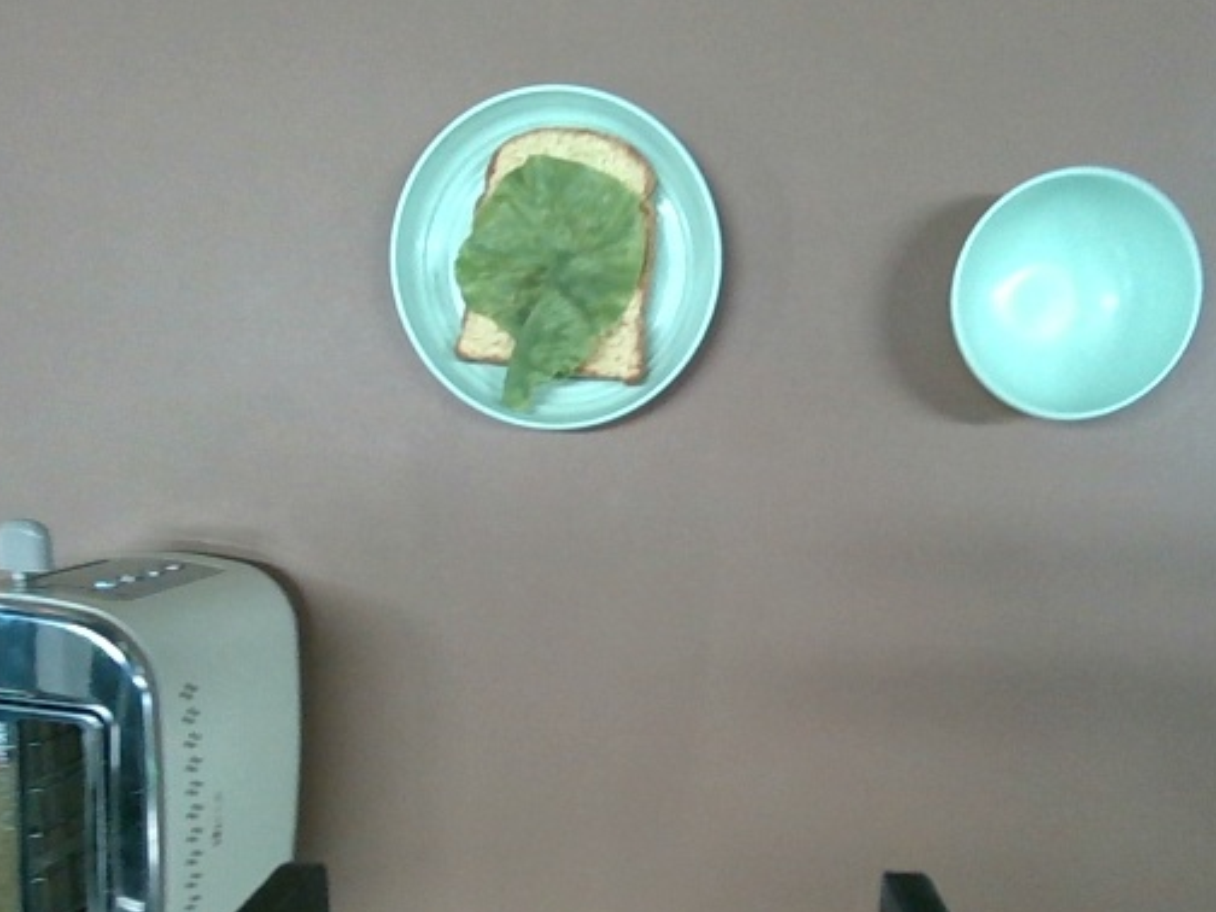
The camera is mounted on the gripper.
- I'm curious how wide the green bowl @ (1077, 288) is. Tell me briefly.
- The estimated width of the green bowl @ (1077, 288) is 0.134 m.
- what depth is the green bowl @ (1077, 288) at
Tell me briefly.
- Looking through the camera, the green bowl @ (1077, 288) is about 0.552 m away.
